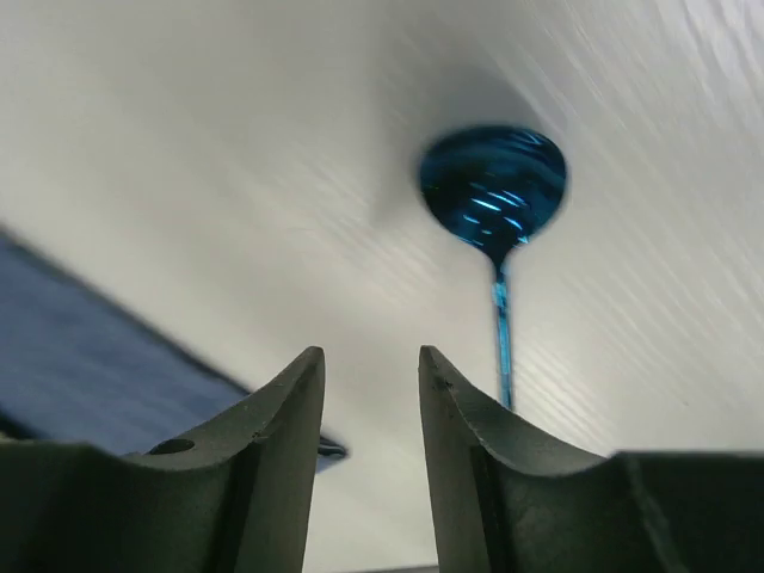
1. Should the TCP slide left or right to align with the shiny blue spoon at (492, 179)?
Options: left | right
right
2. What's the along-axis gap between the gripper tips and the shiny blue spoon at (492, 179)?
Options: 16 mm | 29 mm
29 mm
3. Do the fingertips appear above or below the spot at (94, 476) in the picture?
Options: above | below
above
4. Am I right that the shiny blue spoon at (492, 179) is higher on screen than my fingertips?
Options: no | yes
yes
